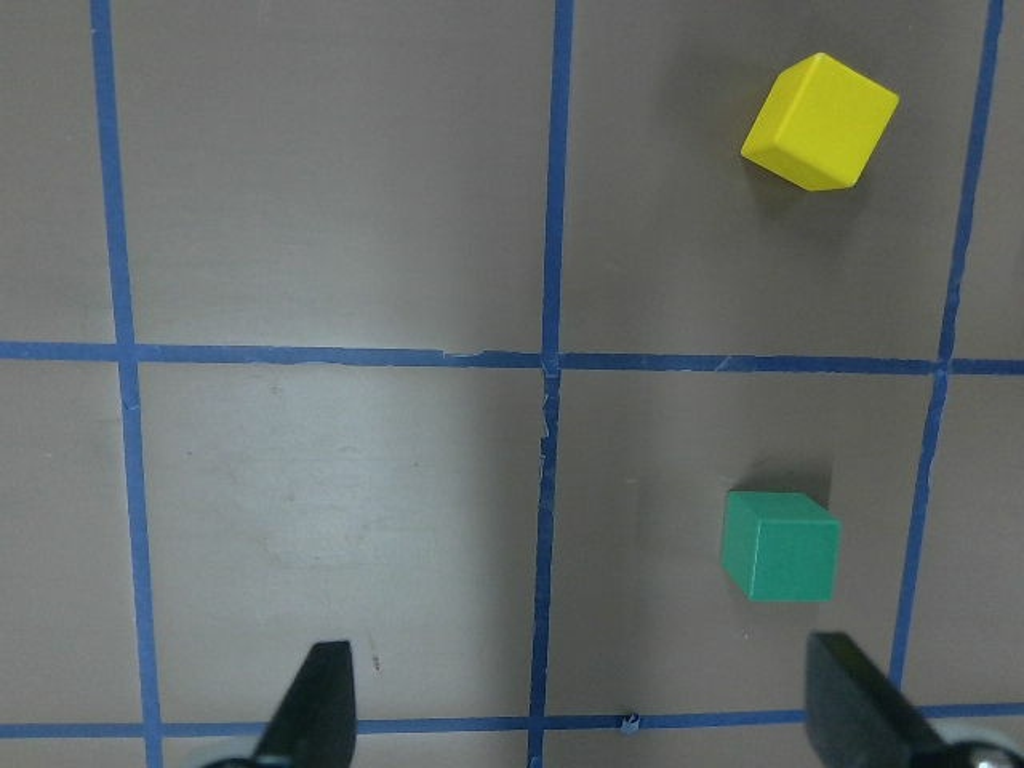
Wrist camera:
Question: Looking at the picture, what's the actual width of the green cube, in cm?
Answer: 7cm

